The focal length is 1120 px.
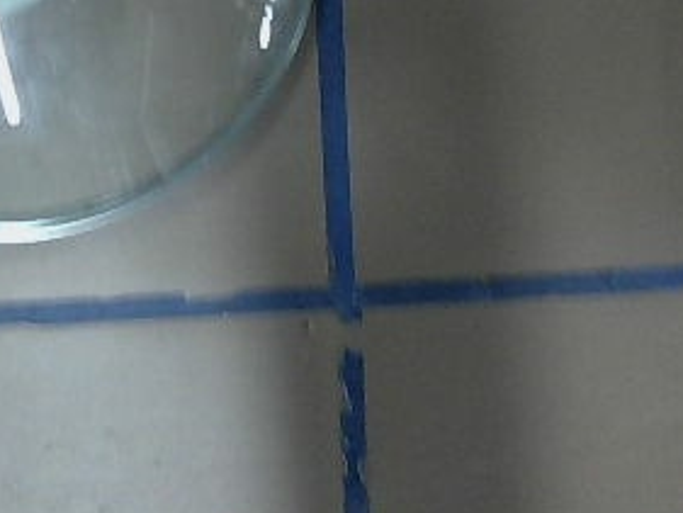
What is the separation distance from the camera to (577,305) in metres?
0.46

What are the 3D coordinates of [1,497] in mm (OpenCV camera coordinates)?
(-137, 97, 452)

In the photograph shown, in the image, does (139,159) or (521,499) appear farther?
(521,499)

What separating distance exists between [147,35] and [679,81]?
0.20 metres

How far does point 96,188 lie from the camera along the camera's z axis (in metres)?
0.43

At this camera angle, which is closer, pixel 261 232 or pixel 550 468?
pixel 261 232

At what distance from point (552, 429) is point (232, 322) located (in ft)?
0.44

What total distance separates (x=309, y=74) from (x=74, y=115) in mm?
92

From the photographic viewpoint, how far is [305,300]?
44.6 cm

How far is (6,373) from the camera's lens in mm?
440

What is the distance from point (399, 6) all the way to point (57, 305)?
0.18m

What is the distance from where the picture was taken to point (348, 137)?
1.421 feet

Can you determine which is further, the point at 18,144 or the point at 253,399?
the point at 253,399

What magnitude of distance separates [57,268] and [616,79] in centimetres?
22.7

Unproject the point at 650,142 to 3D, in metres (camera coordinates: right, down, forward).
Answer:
(0.118, -0.045, 0.445)

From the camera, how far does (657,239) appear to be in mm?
454

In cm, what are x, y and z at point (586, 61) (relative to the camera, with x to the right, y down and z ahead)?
(9.3, -7.4, 43.5)

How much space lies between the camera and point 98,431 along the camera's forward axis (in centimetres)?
45.0

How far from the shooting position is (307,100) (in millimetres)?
428

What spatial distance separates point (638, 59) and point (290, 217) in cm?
14.5

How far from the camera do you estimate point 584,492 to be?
0.47 meters
